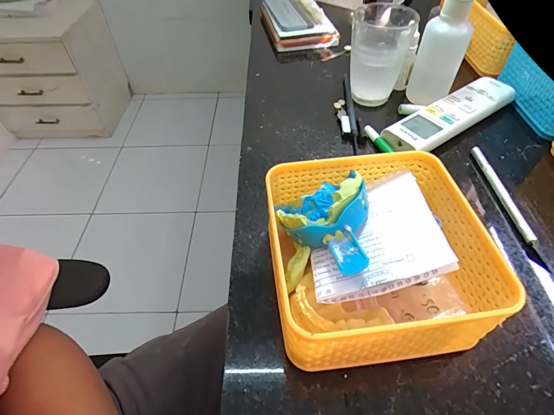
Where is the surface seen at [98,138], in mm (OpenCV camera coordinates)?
(-891, -347, 1705)

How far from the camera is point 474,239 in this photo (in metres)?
0.220

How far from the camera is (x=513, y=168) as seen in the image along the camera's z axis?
33.6 centimetres

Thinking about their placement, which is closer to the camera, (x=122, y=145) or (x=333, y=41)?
(x=333, y=41)

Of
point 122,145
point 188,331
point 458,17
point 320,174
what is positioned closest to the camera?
point 320,174

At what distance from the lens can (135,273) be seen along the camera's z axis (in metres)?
1.531

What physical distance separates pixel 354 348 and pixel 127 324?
1104 mm

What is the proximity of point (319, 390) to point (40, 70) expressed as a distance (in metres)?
1.703

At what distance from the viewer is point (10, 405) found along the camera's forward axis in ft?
0.784

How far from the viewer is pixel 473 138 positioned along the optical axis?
1.228 ft

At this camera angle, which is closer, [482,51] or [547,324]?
[547,324]

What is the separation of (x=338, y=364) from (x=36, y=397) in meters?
0.208

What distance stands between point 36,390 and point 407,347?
25.4 centimetres

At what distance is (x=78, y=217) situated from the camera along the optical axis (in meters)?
1.357

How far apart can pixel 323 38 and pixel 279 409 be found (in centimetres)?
48.3

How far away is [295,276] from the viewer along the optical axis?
22.3 centimetres

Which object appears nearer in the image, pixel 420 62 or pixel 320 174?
pixel 320 174

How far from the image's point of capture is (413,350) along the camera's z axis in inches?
8.17

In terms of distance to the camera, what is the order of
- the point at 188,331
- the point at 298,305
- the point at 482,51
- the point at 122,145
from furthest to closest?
1. the point at 122,145
2. the point at 188,331
3. the point at 482,51
4. the point at 298,305

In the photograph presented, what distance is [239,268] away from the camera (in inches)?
10.50

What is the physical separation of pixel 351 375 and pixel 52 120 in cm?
179.4

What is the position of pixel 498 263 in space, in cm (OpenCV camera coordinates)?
(13.1, 3.3, 20.1)

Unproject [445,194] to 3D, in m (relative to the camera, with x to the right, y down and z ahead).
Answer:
(0.122, -0.009, 0.246)
